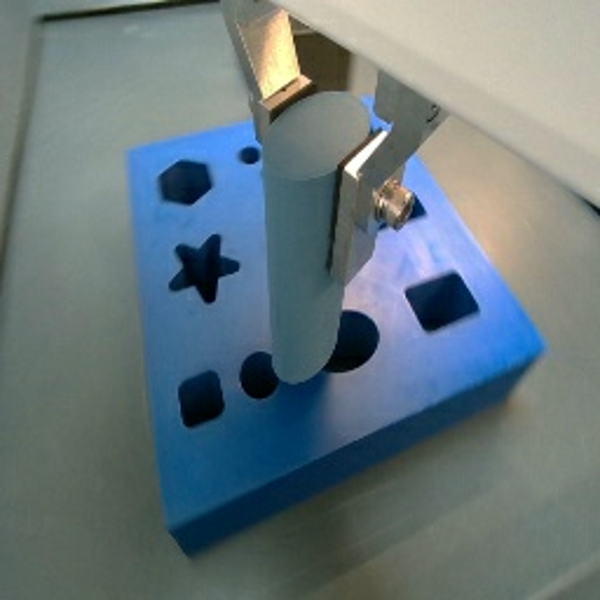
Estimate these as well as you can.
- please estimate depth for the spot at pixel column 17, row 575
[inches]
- approximately 7.8in
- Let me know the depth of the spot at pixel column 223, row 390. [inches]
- approximately 7.8in
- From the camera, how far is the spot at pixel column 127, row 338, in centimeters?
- approximately 27.0cm
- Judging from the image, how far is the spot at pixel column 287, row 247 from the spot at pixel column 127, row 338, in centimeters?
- approximately 18.7cm
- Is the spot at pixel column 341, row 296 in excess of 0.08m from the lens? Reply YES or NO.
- YES
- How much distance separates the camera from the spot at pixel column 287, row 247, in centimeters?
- approximately 13.1cm
